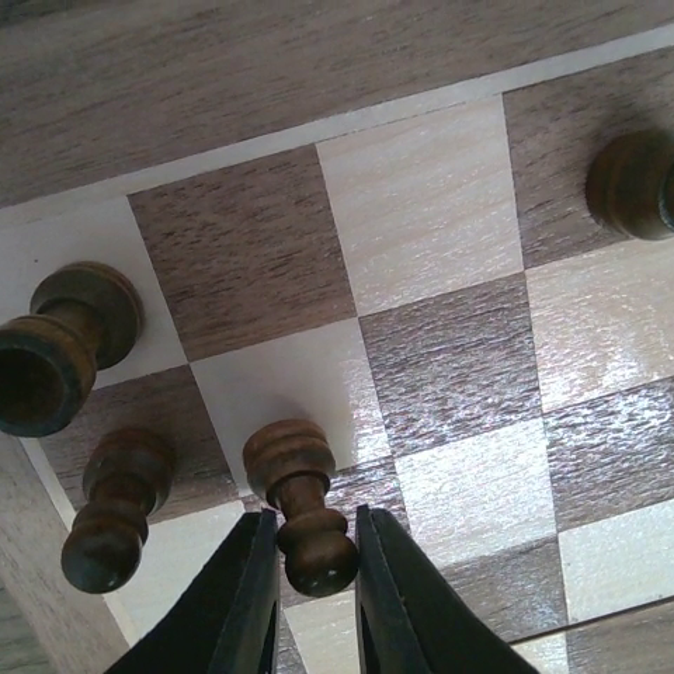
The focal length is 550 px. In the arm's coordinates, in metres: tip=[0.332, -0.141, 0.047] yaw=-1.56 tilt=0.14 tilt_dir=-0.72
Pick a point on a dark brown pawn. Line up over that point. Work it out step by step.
Dark brown pawn: at (288, 459)
Spot straight below the gripper: (318, 542)
Gap right in the picture ≈ -0.004 m
Gap up in the picture ≈ 0.014 m
Picture right, in the arm's axes = (cos(yaw), sin(yaw)) = (cos(-1.56), sin(-1.56)) = (0.011, -1.000)
Picture up, in the arm's axes = (-sin(yaw), cos(yaw)) = (1.000, 0.011)
Move = gap right · picture right + gap up · picture up = -0.004 · (0.011, -1.000) + 0.014 · (1.000, 0.011) = (0.014, 0.004) m
Goal = tip + move = (0.332, -0.141) + (0.014, 0.004) = (0.346, -0.137) m
Length of the move = √(0.014² + 0.004²) = 0.015 m
Lined up already (within 0.02 m)? 0.015 < 0.02, so yes
